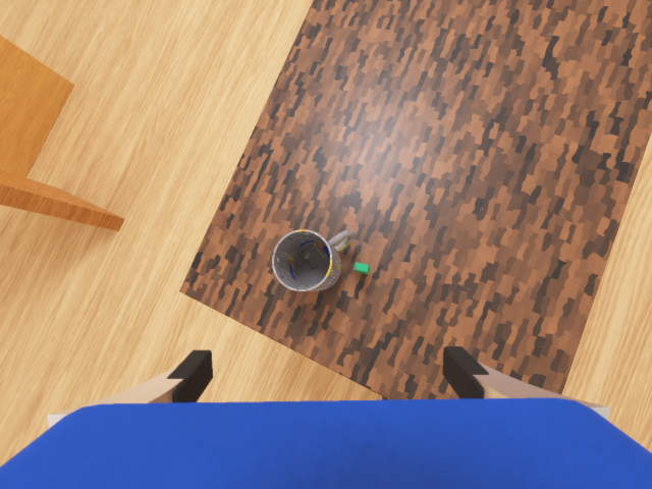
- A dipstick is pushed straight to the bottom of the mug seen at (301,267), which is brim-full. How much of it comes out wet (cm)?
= 9.4
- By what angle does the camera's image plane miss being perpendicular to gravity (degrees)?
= 14
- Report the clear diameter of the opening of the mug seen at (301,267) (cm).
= 7.6
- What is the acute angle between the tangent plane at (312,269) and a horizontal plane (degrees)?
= 0
